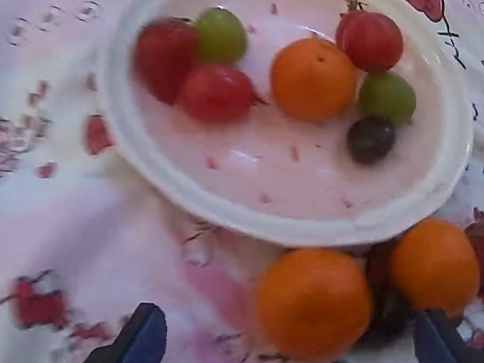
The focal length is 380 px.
**Question:** For the orange at <312, 297>, is its width over 6 cm?
**Answer:** no

**Question:** What's the distance from my viewpoint to the orange at <312, 297>? Tell me briefly.
**Answer:** 12.8 cm.

